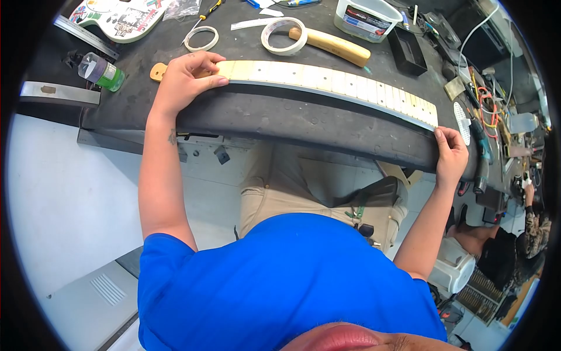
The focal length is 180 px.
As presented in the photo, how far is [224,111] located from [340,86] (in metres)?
0.213

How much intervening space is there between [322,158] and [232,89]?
0.751 metres

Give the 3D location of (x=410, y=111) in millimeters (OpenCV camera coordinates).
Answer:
(253, -125, 274)

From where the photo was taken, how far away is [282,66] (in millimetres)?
275

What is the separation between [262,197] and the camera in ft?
1.629

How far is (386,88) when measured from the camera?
275 millimetres

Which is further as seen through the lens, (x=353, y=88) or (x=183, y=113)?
(x=183, y=113)

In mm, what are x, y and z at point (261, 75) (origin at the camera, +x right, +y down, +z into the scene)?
(-38, -172, 276)

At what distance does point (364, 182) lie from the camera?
1.046 metres

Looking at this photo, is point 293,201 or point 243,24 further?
point 293,201

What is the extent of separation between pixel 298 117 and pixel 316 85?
0.065 meters

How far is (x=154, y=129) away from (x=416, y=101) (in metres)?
0.500

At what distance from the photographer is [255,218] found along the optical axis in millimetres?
499

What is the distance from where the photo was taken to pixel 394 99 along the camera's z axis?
27.4 centimetres

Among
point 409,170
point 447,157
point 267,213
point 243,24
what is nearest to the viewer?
point 447,157

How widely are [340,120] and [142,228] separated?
438mm

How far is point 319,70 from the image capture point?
277 mm

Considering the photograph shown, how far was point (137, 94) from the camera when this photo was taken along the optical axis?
0.304 metres

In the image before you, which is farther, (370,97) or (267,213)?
(267,213)

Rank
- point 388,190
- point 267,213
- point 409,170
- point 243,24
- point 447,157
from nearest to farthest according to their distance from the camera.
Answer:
point 447,157 < point 243,24 < point 267,213 < point 388,190 < point 409,170

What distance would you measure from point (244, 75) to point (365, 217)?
0.500 metres

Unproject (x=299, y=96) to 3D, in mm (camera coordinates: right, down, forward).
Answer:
(30, -142, 305)

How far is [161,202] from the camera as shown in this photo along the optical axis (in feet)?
0.835
